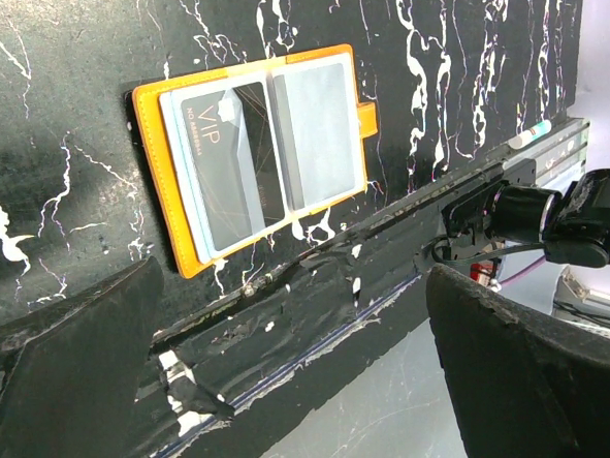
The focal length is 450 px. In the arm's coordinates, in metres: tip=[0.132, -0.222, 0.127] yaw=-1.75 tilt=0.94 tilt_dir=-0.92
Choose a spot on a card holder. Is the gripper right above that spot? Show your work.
Card holder: pixel (255, 127)
Spot straight below the gripper: (142, 209)
Offset right in the picture ≈ 0.064 m
Offset up in the picture ≈ 0.040 m
Picture right, in the arm's axes = (cos(yaw), sin(yaw)) = (cos(-1.75), sin(-1.75)) = (-0.178, -0.984)
Picture up, in the arm's axes = (-sin(yaw), cos(yaw)) = (0.984, -0.178)
Move = offset right * picture right + offset up * picture up = 0.064 * (-0.178, -0.984) + 0.040 * (0.984, -0.178) = (0.028, -0.070) m
Target = tip + move = (0.132, -0.222) + (0.028, -0.070) = (0.160, -0.292) m
Length of the move = sqrt(0.028^2 + (-0.070)^2) = 0.075 m
Lined up (within 0.02 m)? 0.075 >= 0.02, so no
